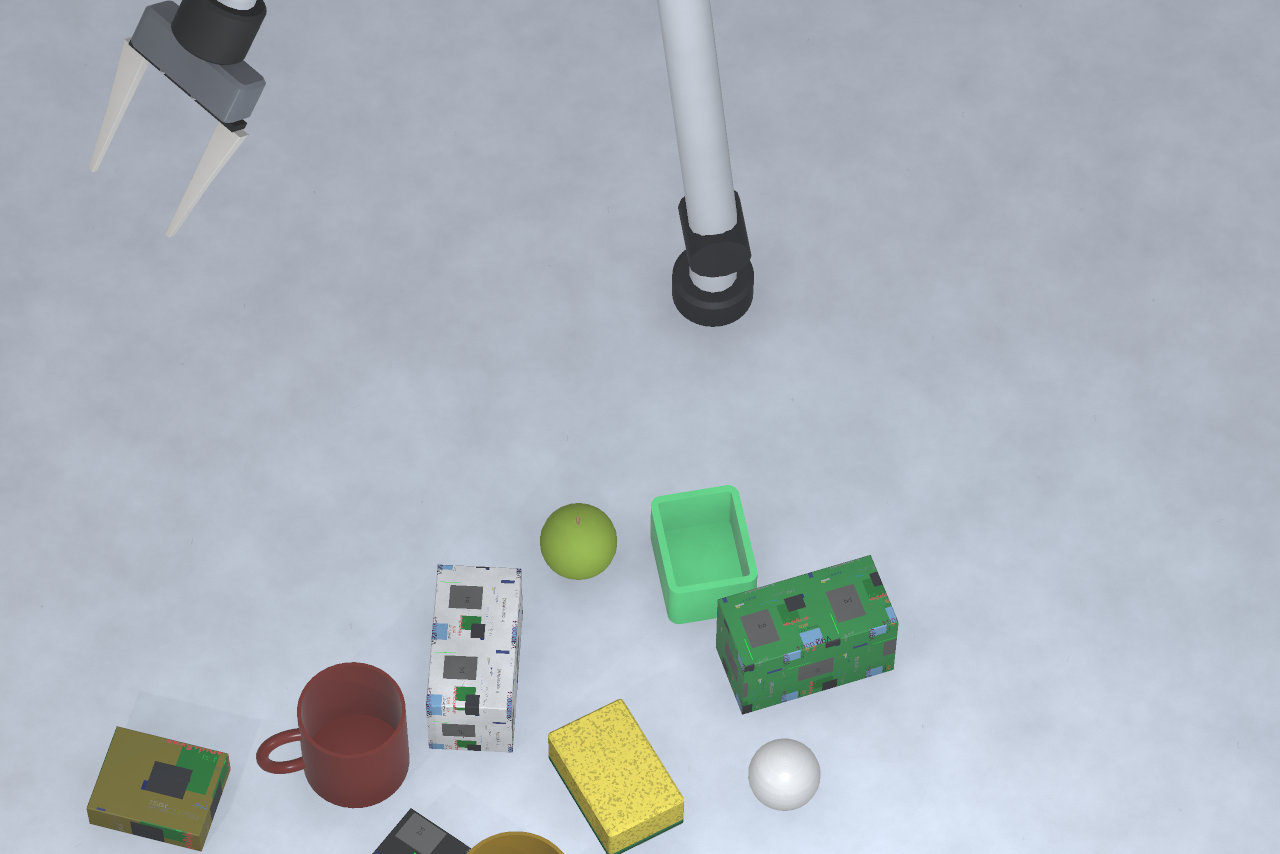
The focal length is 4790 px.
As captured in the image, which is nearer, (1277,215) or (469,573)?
(469,573)

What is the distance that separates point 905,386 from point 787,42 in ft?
1.186

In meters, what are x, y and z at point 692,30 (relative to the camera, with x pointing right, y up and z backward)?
(0.040, 0.302, -3.652)

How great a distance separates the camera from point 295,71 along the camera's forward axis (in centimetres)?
413.0

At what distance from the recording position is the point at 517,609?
3.773 metres

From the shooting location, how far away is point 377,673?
3.733 m

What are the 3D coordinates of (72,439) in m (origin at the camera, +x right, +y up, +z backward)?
(-0.466, -0.010, -3.938)

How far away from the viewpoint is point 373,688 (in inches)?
148.01

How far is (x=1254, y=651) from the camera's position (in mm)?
3840

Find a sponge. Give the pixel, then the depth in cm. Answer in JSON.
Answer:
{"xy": [616, 778], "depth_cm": 373.4}

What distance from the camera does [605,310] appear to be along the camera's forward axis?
13.141ft

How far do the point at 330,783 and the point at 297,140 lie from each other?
2.083 feet

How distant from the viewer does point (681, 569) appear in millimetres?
3874

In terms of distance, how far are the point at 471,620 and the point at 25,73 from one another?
0.704 m

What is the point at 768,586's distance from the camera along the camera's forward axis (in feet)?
12.392

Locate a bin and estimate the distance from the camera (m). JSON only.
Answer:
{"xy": [701, 551], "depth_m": 3.882}

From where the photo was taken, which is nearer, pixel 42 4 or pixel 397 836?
pixel 397 836

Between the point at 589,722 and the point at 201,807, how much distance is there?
310 millimetres
